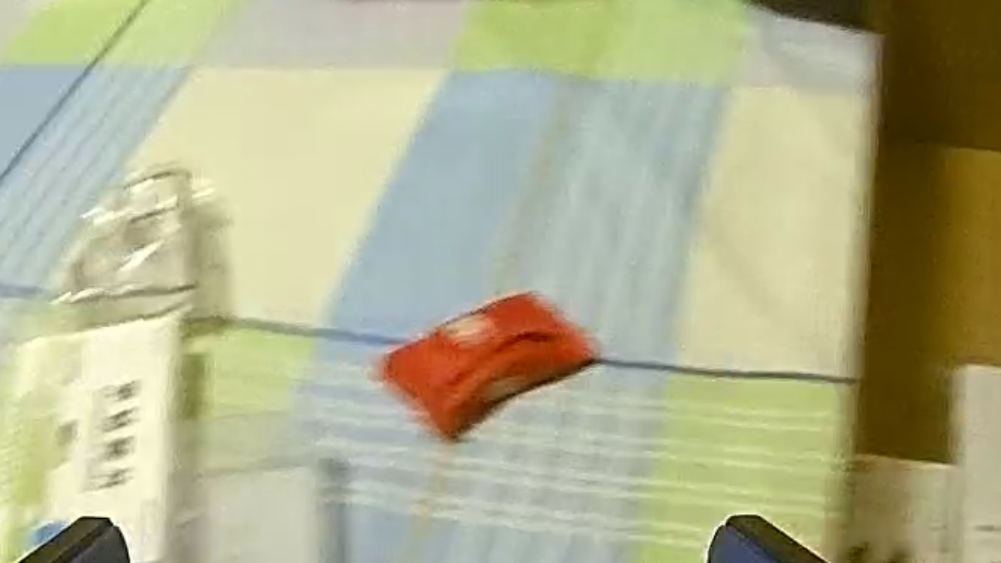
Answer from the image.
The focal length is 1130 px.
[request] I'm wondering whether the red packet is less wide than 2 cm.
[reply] No
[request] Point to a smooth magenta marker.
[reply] Not found
